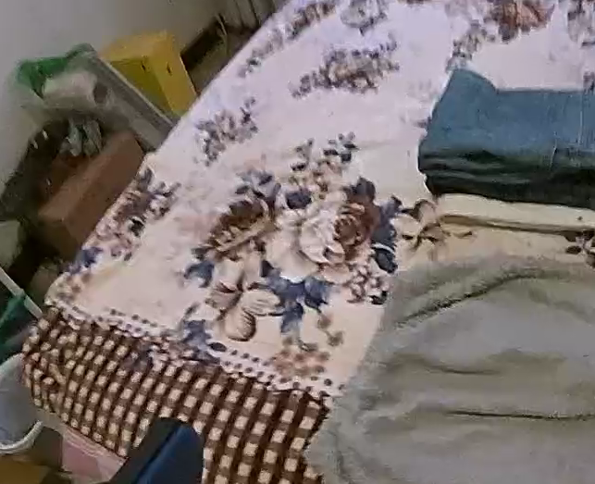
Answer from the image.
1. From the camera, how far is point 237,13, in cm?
239.1
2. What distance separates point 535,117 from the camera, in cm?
71.1
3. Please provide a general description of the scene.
A bed covered with a pale floral fabric that has a brown checked border fills most of the view. Folded fabric and a rumpled grey-green cloth rest on the right side. Assorted items, including a yellow object and a brown box-like object, are crowded beside the bed on the left.
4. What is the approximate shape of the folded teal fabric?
Roughly rectangular
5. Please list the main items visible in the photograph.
Bed, floral cover, folded teal fabric, rumpled grey-green cloth, yellow object, brown box-like object
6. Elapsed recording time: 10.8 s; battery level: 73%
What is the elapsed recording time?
10.8 s
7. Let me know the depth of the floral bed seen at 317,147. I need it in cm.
98.9
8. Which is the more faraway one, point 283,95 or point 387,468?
point 283,95
